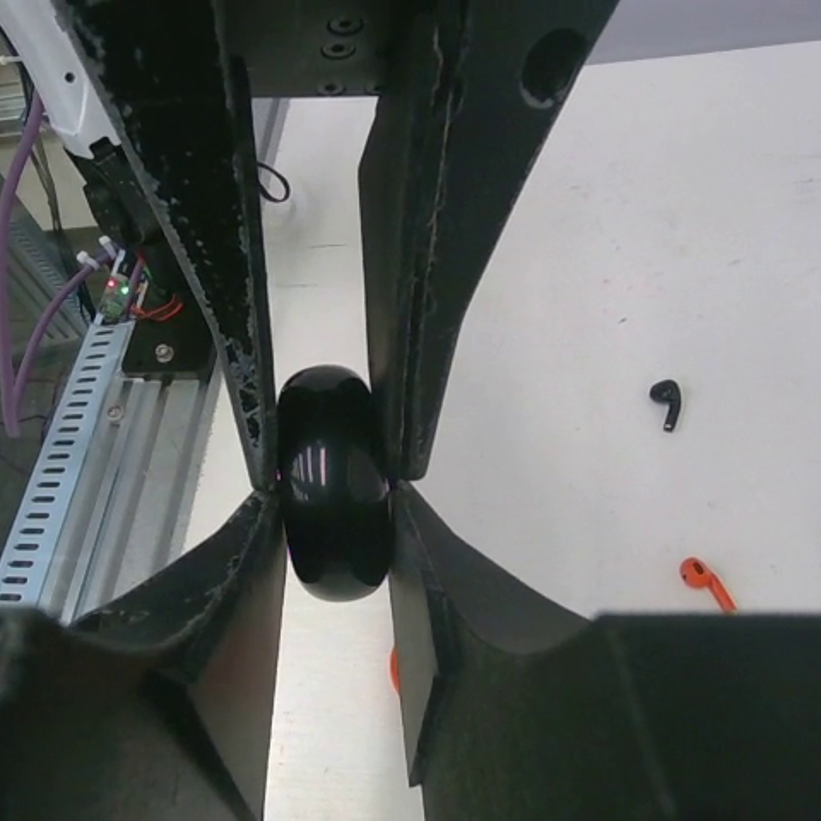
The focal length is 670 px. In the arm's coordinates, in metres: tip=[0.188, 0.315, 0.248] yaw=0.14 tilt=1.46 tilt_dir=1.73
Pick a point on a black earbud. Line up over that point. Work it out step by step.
Black earbud: pixel (667, 392)
Going straight down, the gripper lands at: (338, 494)
Error right in the image ≈ 0.157 m
Error up in the image ≈ 0.161 m
Image right, in the arm's axes = (cos(yaw), sin(yaw)) = (cos(0.14), sin(0.14)) = (0.990, 0.140)
Image up, in the arm's axes = (-sin(yaw), cos(yaw)) = (-0.140, 0.990)
Move = error right × image right + error up × image up = 0.157 × (0.990, 0.140) + 0.161 × (-0.140, 0.990) = (0.133, 0.181) m
Target = tip + move = (0.188, 0.315) + (0.133, 0.181) = (0.321, 0.496) m
Distance to move = √(0.133² + 0.181²) = 0.225 m
Lined up before moving (within 0.02 m)? 0.225 ≥ 0.02, so no
